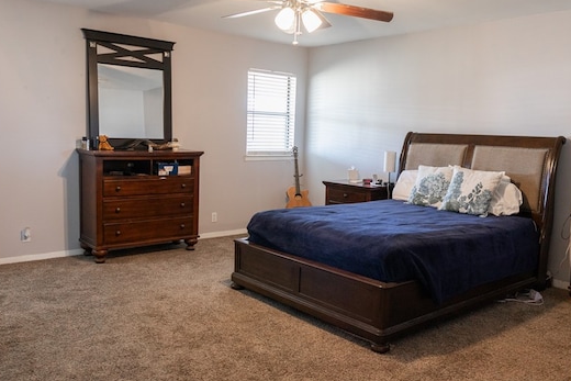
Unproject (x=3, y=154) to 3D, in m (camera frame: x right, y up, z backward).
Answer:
(-2.54, 0.33, -4.83)

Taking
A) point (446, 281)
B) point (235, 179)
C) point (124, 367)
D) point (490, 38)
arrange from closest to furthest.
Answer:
point (124, 367), point (446, 281), point (490, 38), point (235, 179)

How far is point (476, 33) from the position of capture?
16.8 feet

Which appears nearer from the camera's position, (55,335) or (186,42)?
(55,335)

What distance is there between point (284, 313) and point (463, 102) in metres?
2.92

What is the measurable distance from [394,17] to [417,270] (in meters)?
2.75

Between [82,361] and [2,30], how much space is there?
3.27 metres

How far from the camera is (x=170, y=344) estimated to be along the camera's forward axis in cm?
317

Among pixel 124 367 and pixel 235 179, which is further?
pixel 235 179

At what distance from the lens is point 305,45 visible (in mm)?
6765

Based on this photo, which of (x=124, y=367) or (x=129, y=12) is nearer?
(x=124, y=367)

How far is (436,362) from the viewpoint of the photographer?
9.80 feet

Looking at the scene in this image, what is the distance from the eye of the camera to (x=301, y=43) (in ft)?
21.6

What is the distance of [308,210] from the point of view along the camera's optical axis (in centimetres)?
432

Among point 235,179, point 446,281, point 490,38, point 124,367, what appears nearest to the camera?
point 124,367

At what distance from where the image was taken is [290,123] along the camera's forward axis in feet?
22.9

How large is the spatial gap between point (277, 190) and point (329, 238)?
3.42 meters

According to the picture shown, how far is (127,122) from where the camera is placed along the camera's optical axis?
17.8 feet

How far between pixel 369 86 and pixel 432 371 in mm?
3957

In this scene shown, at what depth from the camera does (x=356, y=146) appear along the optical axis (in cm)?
640

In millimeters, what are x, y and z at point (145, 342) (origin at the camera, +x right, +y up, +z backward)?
(-841, -912, -3198)

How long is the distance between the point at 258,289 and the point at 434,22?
3.11 m

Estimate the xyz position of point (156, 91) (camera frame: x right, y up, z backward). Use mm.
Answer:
(-1365, 1047, -5629)
